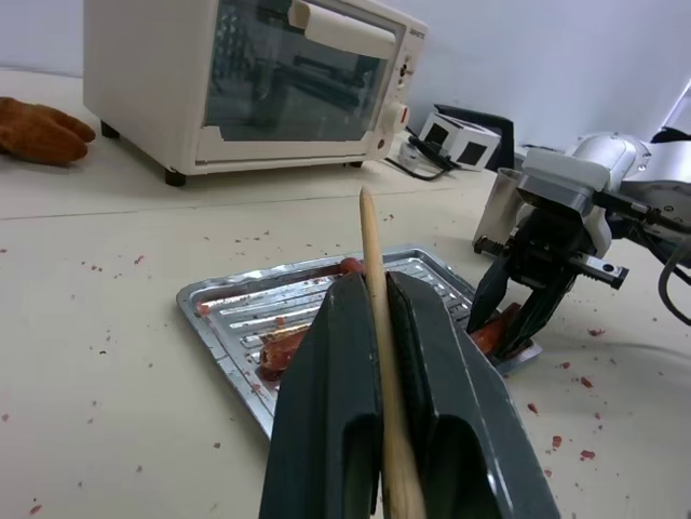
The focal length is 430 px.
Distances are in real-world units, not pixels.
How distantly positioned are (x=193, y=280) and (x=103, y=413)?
110mm

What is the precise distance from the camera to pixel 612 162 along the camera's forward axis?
0.858 feet

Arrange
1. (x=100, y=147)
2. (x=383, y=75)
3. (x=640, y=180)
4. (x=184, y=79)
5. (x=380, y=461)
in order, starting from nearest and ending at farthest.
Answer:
(x=380, y=461), (x=640, y=180), (x=184, y=79), (x=100, y=147), (x=383, y=75)

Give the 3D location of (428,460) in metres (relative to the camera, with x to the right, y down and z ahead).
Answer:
(0.013, 0.029, 0.062)

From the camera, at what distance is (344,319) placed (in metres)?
0.074

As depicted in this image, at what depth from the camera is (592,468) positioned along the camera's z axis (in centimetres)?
23.0

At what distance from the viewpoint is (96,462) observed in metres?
0.160

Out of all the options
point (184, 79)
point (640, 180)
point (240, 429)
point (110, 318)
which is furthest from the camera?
point (184, 79)

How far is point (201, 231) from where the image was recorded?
332 mm

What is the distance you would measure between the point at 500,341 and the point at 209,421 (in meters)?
0.191

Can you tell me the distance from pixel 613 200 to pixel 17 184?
16.18 inches

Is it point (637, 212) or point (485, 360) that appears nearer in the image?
point (485, 360)

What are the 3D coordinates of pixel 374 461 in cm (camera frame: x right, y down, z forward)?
(0.5, 2.9, 6.2)

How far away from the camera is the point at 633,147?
0.920 feet

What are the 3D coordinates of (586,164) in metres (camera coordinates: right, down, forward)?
(0.147, -0.058, 0.253)

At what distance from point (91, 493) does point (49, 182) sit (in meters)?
0.273

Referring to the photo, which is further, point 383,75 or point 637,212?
point 383,75

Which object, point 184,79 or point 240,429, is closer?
point 240,429

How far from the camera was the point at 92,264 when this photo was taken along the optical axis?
0.857ft

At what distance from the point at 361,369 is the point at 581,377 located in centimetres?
29.8

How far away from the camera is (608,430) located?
26.1 centimetres

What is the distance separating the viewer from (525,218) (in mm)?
318

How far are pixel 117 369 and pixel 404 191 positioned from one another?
43.8cm
